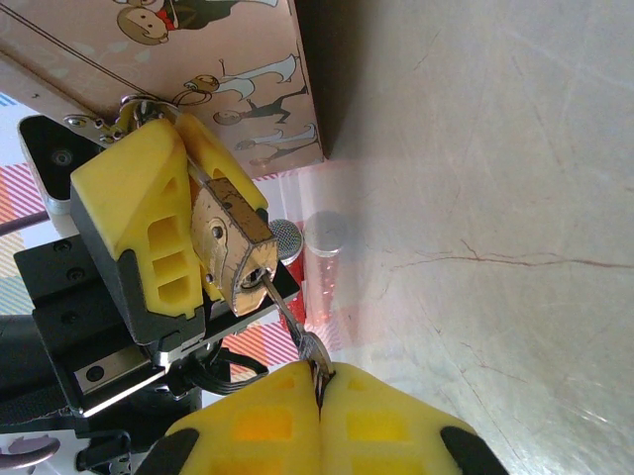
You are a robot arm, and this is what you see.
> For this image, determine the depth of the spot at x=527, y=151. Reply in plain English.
Estimated at 0.070 meters.
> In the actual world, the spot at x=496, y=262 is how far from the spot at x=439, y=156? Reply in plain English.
0.033 meters
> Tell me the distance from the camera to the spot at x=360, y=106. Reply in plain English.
The depth is 0.158 meters.
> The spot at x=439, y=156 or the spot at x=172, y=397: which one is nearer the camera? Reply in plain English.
Closer: the spot at x=439, y=156
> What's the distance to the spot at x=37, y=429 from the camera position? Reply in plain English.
Close to 0.223 meters.
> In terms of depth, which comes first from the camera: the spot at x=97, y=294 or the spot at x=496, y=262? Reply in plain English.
It's the spot at x=496, y=262.
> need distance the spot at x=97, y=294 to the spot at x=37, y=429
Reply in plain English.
My estimate is 0.133 meters.
